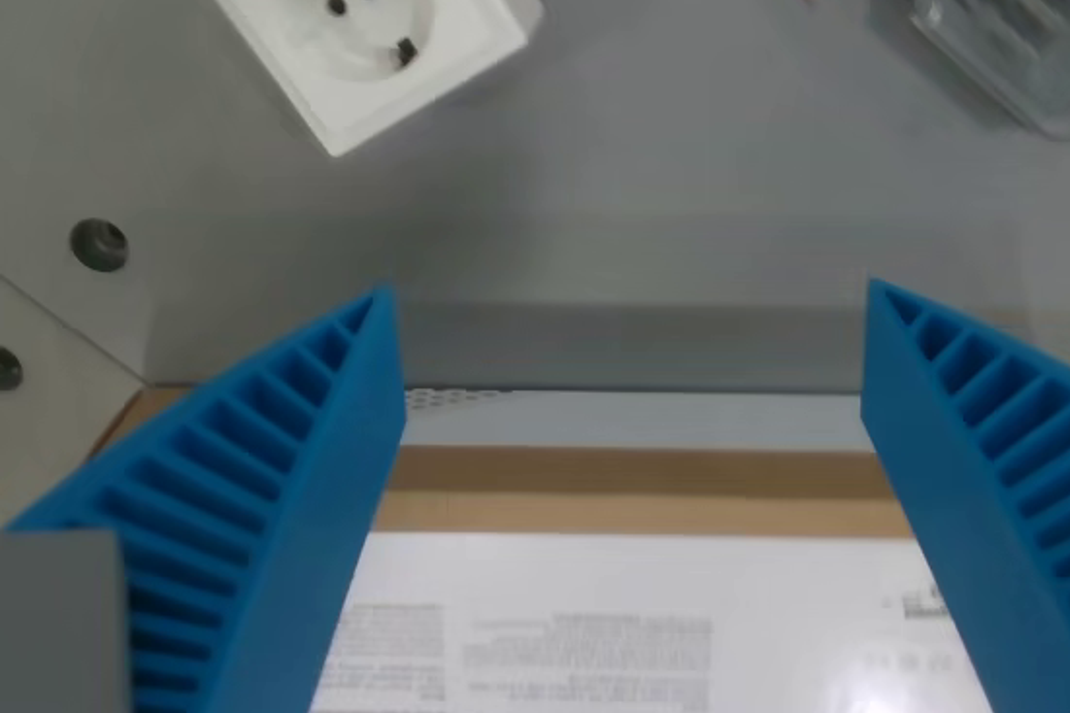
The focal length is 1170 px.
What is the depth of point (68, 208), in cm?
36.3
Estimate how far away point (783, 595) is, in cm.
34.4
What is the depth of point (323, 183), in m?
0.358
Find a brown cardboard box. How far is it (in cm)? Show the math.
Location: (519, 490)
Edges: (642, 534), (644, 450)
Size in pixels = √((644 - 642)² + (534 - 450)²) = 84 px
Real size ≈ 2.6 cm
Distance from the camera = focal length × real size / size in pixels = 1170 × 2.6 / 84 = 36.2 cm
